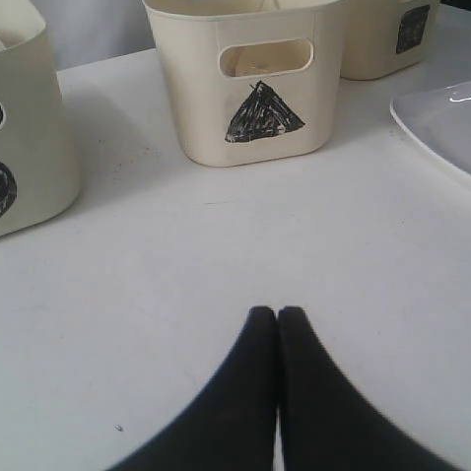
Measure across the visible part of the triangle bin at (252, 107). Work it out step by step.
Actual size: about 15.6 cm
Edge pixels: (167, 82), (338, 82)
Size in the image = 338 - 167 = 171 px
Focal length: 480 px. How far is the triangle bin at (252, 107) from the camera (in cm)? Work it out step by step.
Depth = focal length * actual size / size in the image = 480 * 15.6 / 171 = 43.8 cm
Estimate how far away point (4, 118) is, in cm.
33.7
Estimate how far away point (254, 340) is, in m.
0.097
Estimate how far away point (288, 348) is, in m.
0.094
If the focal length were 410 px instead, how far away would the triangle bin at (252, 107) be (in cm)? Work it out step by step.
Depth = focal length * actual size / size in the image = 410 * 15.6 / 171 = 37.4 cm
